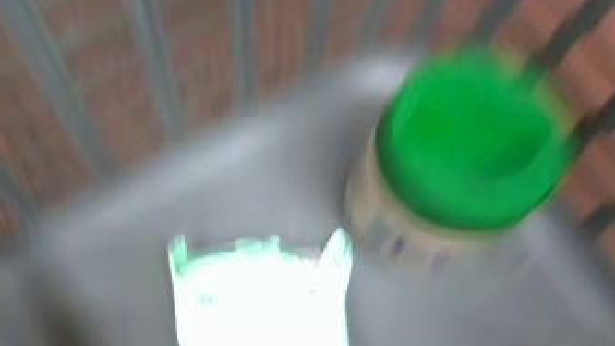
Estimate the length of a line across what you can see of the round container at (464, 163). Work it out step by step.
Physical span: about 6.2 cm
Edge pixels: (380, 119), (534, 208)
Span in the image = sqrt((534 - 380)^2 + (208 - 119)^2) = 178 px
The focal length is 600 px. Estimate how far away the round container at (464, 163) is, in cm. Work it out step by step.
Depth = focal length * physical span / span in the image = 600 * 6.2 / 178 = 20.9 cm
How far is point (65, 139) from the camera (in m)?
0.223
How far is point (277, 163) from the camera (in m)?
0.287
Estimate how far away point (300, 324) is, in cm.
26.4
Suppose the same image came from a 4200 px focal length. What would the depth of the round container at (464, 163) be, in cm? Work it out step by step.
Depth = focal length * physical span / span in the image = 4200 * 6.2 / 178 = 146.3 cm
